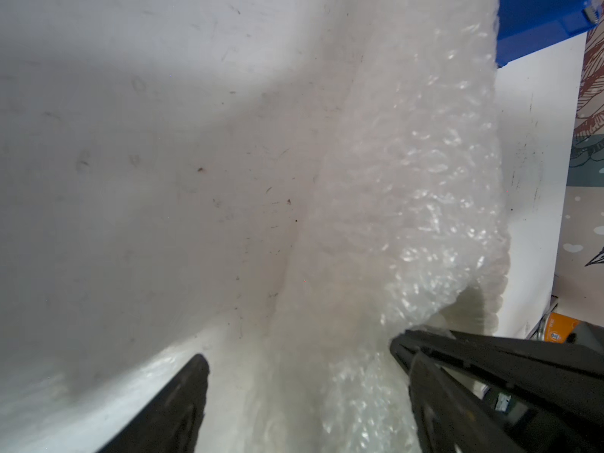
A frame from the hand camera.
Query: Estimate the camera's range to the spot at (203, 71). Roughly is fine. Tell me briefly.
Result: Along the camera's viewing axis, the spot at (203, 71) is 4 in out.
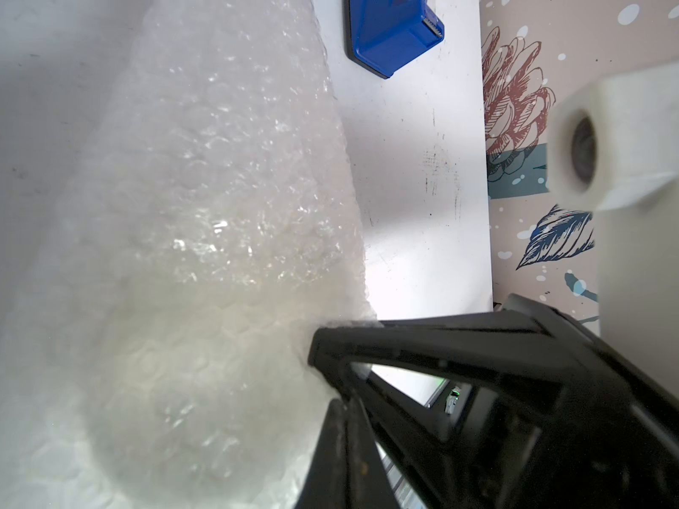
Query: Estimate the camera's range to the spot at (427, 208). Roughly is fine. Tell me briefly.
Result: Along the camera's viewing axis, the spot at (427, 208) is 14 in out.
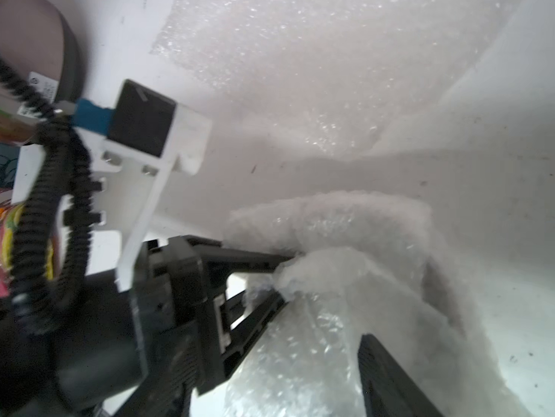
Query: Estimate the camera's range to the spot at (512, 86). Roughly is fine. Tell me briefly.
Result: Along the camera's viewing axis, the spot at (512, 86) is 6 in out.
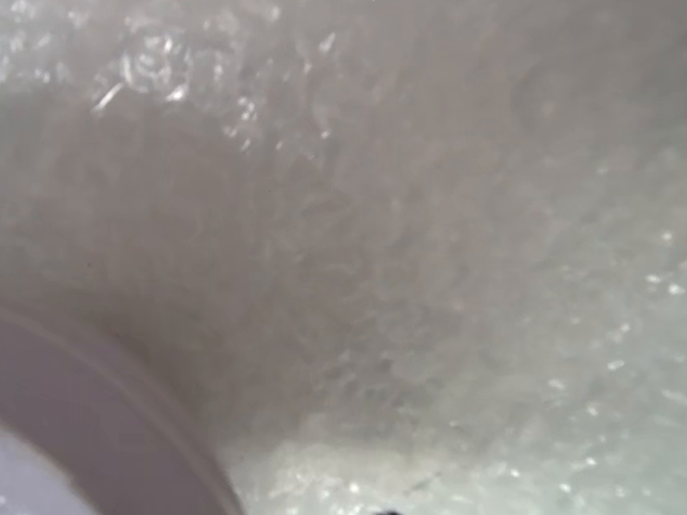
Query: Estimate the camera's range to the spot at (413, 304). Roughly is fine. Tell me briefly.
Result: Along the camera's viewing axis, the spot at (413, 304) is 5 in out.
